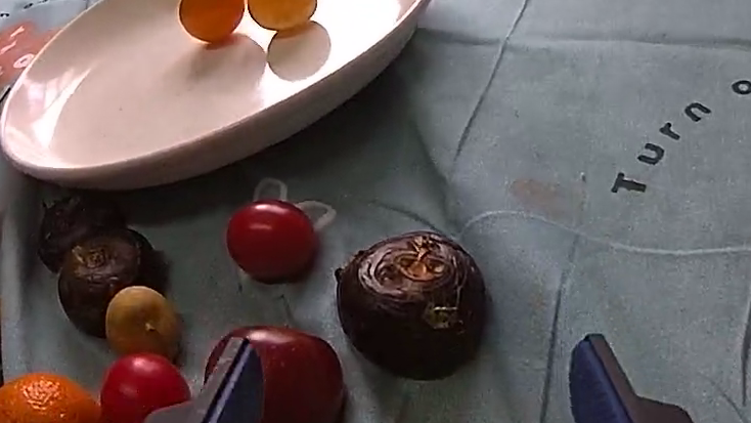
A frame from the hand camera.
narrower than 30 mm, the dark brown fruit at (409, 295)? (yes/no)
no
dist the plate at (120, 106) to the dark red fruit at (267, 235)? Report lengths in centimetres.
17.4 cm
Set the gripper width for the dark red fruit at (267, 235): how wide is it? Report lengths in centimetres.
3.2 cm
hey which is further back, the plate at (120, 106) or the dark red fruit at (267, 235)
the plate
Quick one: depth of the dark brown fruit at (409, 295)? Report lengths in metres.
0.176 m
